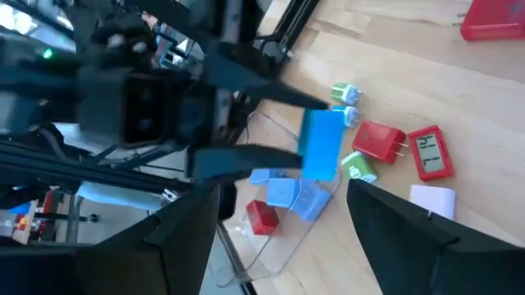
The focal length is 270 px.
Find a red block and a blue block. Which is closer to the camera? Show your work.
Red block: at (263, 217), depth ≈ 46.9 cm
Blue block: at (283, 187), depth ≈ 42.2 cm
Comparison: 42.2 < 46.9
Closer to the camera: blue block
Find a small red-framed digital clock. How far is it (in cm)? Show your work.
Location: (432, 159)
Endpoints: (423, 129), (438, 178)
Apparent size = √((438 − 423)² + (178 − 129)²) = 51 px
Real size ≈ 6.2 cm
Distance = focal length × real size ÷ apparent size = 270 × 6.2 ÷ 51 = 32.8 cm
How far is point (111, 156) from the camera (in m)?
0.565
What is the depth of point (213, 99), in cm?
19.5
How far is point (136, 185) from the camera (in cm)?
60.4
